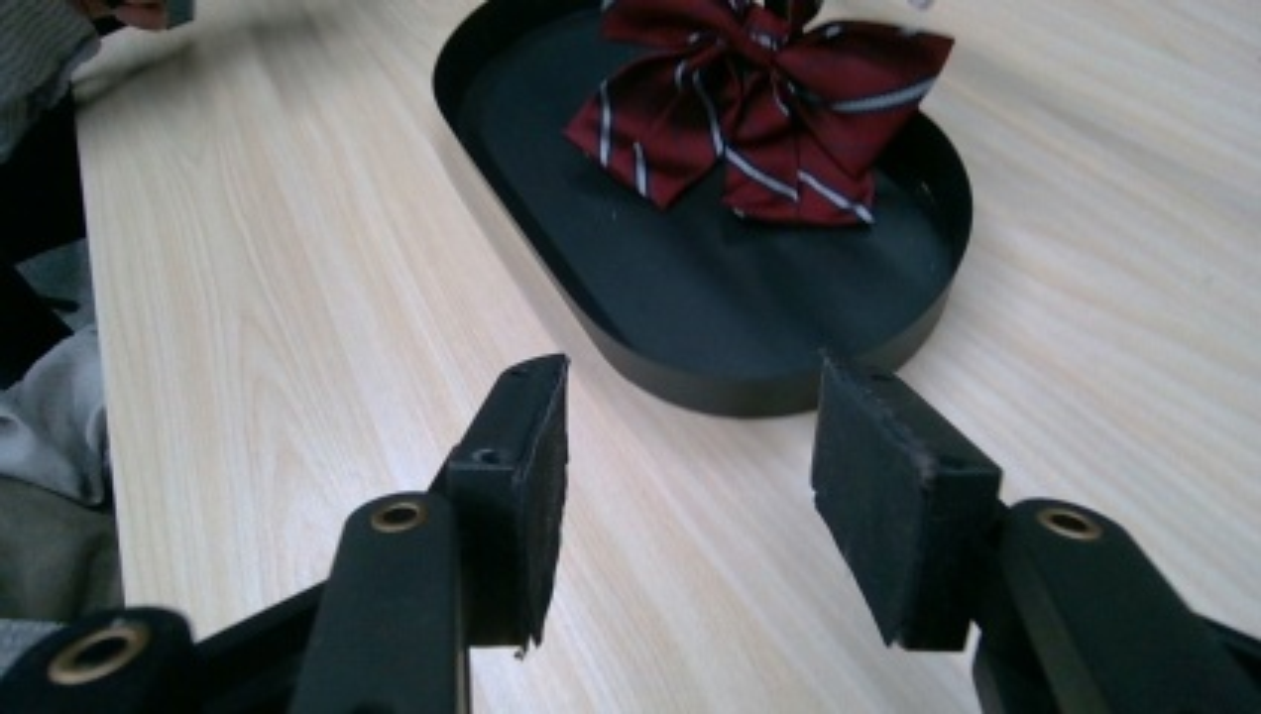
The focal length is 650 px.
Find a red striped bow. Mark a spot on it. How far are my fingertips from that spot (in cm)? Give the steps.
Where the fingertips would meet: at (680, 394), depth ≈ 11.2 cm
Red striped bow: at (765, 99), depth ≈ 26.4 cm
Ahead = object depth − fingertip depth = 26.4 − 11.2 = 15.2 cm
Right of the fingertips ≈ 4.7 cm
Down from the fingertips ≈ -11.2 cm
Straight-line distance = √(ahead² + right² + down²) = √(15.2² + 4.7² + (-11.2)²) = 19.5 cm
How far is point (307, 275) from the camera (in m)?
0.311
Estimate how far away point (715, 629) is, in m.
0.196
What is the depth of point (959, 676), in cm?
17.8
